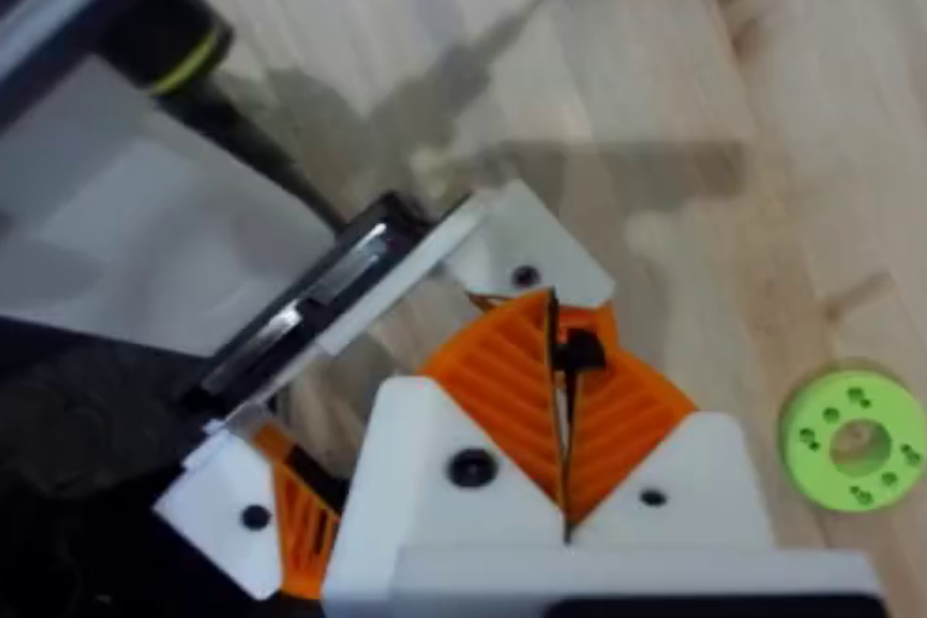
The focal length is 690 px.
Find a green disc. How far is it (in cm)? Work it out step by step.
Location: (854, 419)
Endpoints: (855, 370), (855, 511)
Span in the image = 511 - 370 = 141 px
True span: about 9.0 cm
Distance = focal length * true span / span in the image = 690 * 9.0 / 141 = 44.0 cm
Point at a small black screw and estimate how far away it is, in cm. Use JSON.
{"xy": [526, 275], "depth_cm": 24.0}
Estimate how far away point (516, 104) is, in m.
0.396
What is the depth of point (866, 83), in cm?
39.7
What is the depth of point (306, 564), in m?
0.257
